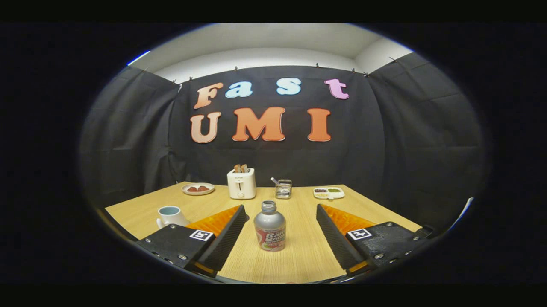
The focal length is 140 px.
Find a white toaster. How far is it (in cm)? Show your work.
Position in the image: (241, 183)
Endpoints: (227, 185), (255, 182)
Apparent size = sqrt((255 - 227)^2 + (185 - 182)^2) = 28 px
Actual size ≈ 15.5 cm
Distance from the camera = focal length * actual size / apparent size = 140 * 15.5 / 28 = 77.5 cm
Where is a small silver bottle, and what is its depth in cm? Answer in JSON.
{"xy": [269, 227], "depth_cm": 27.3}
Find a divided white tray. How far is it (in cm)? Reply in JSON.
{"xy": [329, 192], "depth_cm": 75.4}
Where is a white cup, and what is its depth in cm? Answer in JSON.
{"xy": [171, 215], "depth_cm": 26.8}
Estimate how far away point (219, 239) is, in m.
0.07
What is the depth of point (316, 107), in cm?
92.4
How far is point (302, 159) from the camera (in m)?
0.95
